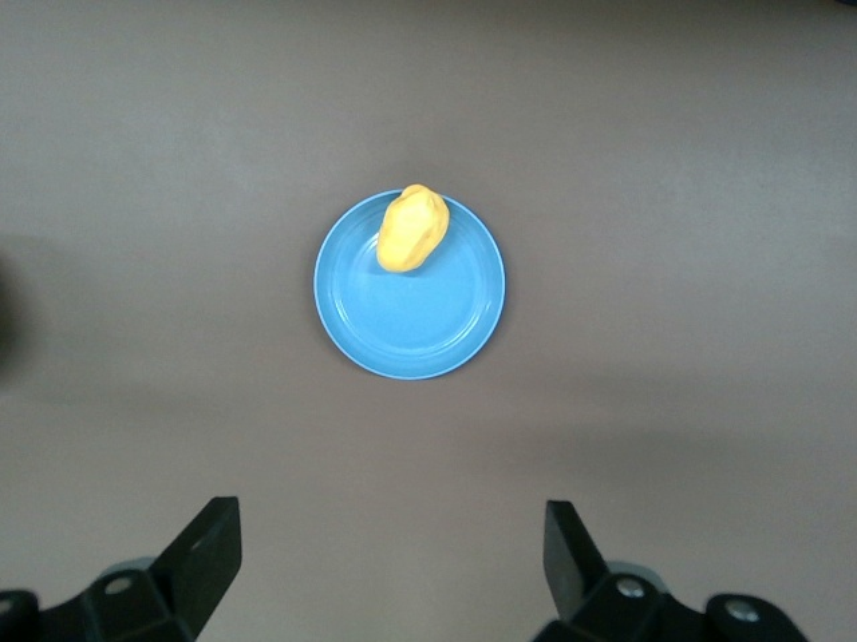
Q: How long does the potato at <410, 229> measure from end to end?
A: 8.8cm
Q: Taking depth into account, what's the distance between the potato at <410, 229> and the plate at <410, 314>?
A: 10.4cm
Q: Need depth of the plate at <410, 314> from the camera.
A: 56.1cm
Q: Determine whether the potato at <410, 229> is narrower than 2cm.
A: no
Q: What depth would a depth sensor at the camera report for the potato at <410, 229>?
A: 49.6cm
